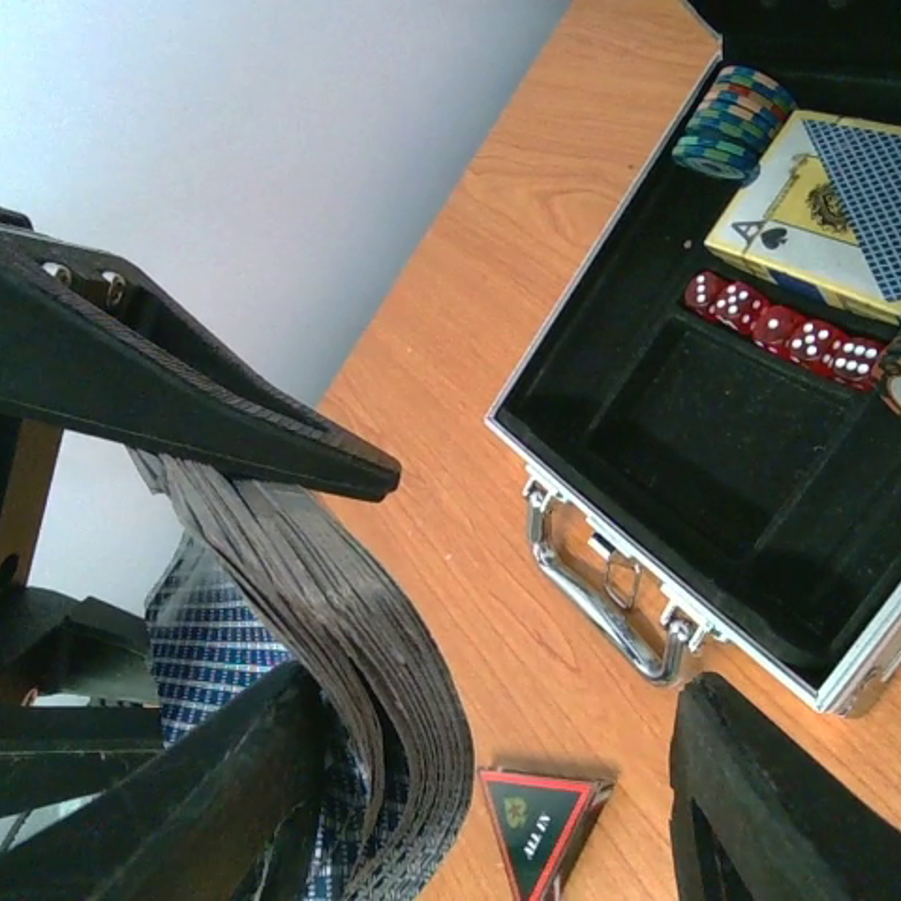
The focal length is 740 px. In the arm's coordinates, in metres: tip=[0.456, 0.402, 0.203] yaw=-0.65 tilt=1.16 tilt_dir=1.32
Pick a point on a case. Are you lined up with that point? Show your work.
Case: pixel (808, 530)
Spot straight below the gripper: (508, 697)
Error right in the image ~ -0.014 m, ignoring height (the point only appears right of the landing spot because of the viewpoint)
Error up in the image ~ 0.083 m
Image right, in the arm's axes = (cos(yaw), sin(yaw)) = (cos(-0.65), sin(-0.65)) = (0.796, -0.605)
Image up, in the arm's axes = (-sin(yaw), cos(yaw)) = (0.605, 0.796)
Move = error right * image right + error up * image up = -0.014 * (0.796, -0.605) + 0.083 * (0.605, 0.796) = (0.039, 0.075) m
Goal = tip + move = (0.456, 0.402) + (0.039, 0.075) = (0.495, 0.477) m
Distance to move = sqrt(0.039**2 + 0.075**2) = 0.085 m
Lined up (within 0.02 m)? 0.085 >= 0.02, so no
